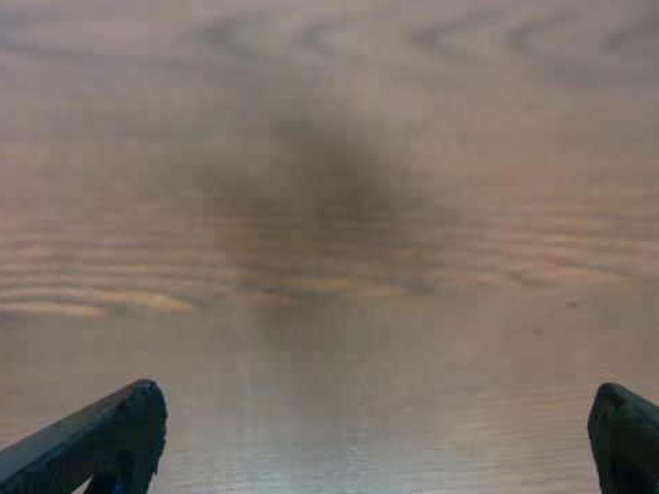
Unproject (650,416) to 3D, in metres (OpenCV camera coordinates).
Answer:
(0.056, 0.029, 0.072)

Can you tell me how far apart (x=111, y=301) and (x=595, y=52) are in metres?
0.491

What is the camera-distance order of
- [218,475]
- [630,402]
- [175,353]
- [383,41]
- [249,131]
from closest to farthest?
[630,402] < [218,475] < [175,353] < [249,131] < [383,41]

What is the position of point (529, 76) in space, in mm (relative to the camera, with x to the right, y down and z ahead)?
(192, -165, 410)

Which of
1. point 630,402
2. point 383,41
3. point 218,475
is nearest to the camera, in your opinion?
point 630,402

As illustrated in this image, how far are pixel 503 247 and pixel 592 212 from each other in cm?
9.2

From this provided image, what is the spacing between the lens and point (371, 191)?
0.366 meters

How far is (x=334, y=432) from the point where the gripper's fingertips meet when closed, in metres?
0.229

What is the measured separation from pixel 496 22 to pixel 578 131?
14.0cm

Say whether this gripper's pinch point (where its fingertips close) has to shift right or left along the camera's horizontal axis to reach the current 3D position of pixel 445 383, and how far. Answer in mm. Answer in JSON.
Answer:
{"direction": "right", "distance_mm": 76}

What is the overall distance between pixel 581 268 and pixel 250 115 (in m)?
0.304

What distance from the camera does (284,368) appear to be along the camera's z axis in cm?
31.8

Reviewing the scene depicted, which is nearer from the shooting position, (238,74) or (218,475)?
(218,475)

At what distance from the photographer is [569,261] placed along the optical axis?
349mm

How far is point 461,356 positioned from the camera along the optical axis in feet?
1.057

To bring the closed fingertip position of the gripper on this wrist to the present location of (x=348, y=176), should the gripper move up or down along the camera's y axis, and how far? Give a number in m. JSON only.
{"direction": "up", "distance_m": 0.092}

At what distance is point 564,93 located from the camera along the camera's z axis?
1.326 feet

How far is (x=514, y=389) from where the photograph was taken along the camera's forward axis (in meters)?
0.314

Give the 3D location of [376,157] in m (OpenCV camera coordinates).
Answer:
(0.041, -0.076, 0.376)

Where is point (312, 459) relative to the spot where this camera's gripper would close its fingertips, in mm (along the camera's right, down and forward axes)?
(-19, 108, 204)

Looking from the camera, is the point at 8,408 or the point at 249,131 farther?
the point at 249,131

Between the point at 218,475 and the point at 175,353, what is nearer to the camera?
the point at 218,475

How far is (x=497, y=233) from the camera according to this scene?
355mm

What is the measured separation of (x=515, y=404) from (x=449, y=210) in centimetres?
15.7

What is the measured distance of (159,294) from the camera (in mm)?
334

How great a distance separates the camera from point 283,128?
383mm

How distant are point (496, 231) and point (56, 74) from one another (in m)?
0.391
